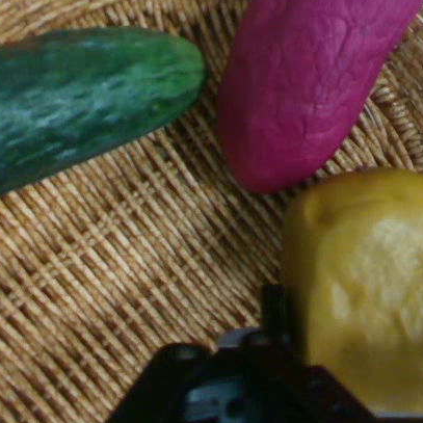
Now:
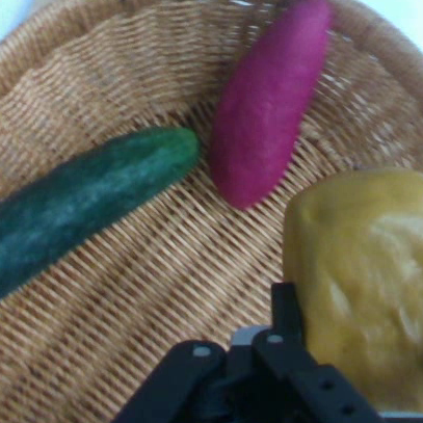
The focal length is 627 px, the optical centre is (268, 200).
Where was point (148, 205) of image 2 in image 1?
[105, 156]
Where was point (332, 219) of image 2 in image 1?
moved
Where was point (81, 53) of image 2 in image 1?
out of view
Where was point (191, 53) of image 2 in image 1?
out of view
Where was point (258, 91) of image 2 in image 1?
out of view
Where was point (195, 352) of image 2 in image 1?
on the gripper
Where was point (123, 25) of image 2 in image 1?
out of view
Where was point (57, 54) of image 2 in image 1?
out of view
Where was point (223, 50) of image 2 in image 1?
out of view
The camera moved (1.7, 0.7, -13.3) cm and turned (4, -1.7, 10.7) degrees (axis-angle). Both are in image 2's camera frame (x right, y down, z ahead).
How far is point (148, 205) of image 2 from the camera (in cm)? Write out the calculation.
In image 1: (105, 156)
Lens distortion: small
Without the rotation = (105, 156) rotated by (-4, 1.7, -10.7) degrees = (124, 229)
Disparity in x = 124 - 148 = -24 px
Pixels from centre = 124 - 268 = -144 px
Depth = (focal length × move right - pixels from centre × move ahead) / disparity = (627 × 1.7 - (-144) × (-13.3)) / (-24) = (1065.9 - 1915.2) / (-24) = -849.3 / (-24) = 35.4 cm
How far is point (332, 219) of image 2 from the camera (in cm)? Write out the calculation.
In image 1: it moved, so can't triangulate
Estimated depth ≈ 15.8 cm
